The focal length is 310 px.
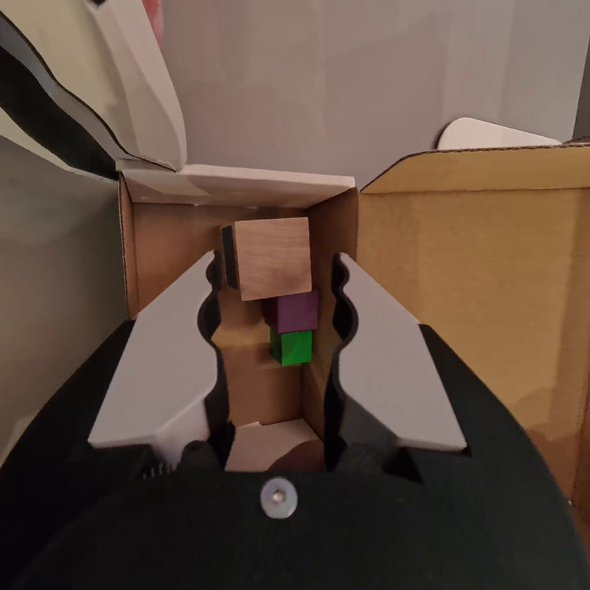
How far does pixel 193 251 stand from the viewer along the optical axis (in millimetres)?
173

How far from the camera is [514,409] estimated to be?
0.147 metres

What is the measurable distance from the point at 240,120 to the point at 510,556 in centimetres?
19.8

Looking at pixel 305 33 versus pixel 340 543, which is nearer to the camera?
pixel 340 543

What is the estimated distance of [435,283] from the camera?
14.8 cm

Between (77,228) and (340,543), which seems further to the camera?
(77,228)

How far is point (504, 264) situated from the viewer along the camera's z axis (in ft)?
0.457

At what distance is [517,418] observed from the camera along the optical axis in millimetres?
147

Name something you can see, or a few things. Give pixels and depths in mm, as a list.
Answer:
- green cube (291,348): 186 mm
- open mailer box (172,237): 168 mm
- purple cube (297,312): 178 mm

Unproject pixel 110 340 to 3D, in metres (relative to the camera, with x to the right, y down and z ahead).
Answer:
(-0.051, 0.012, 0.082)

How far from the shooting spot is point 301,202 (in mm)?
178

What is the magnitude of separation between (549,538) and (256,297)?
12.0 cm

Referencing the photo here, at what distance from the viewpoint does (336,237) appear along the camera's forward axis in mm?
167

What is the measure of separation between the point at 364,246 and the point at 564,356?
3.70 inches

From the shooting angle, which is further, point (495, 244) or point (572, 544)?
point (495, 244)

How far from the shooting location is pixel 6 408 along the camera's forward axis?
0.147 metres

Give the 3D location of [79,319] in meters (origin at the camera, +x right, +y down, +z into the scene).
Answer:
(-0.114, 0.012, 0.155)
